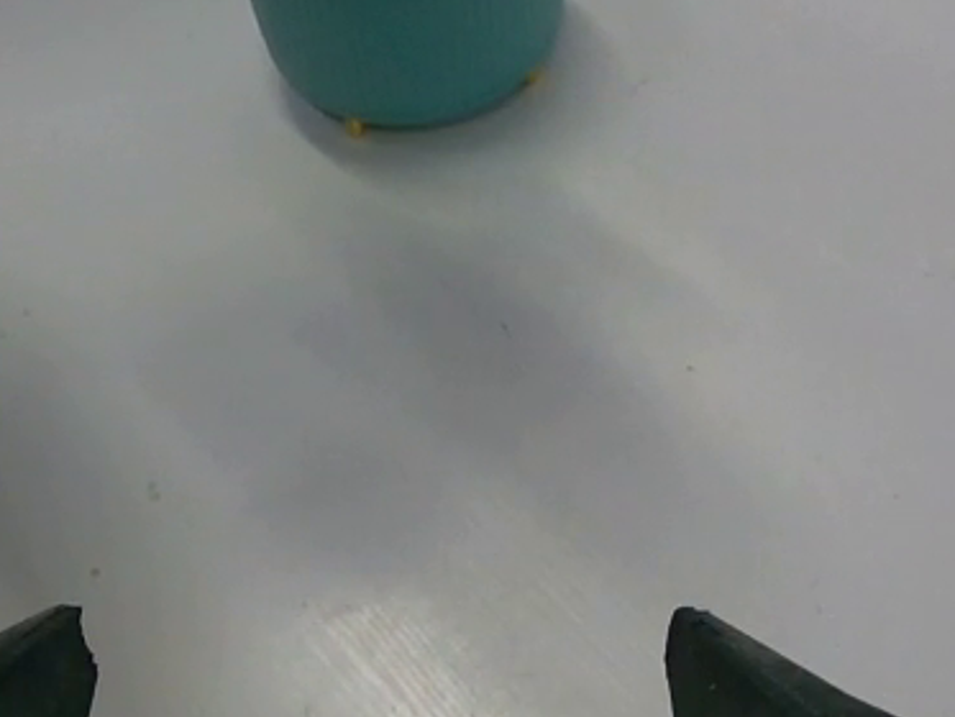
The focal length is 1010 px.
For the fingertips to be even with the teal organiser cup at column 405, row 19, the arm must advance 32.5 cm.
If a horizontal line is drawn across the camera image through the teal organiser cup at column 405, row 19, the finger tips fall below it.
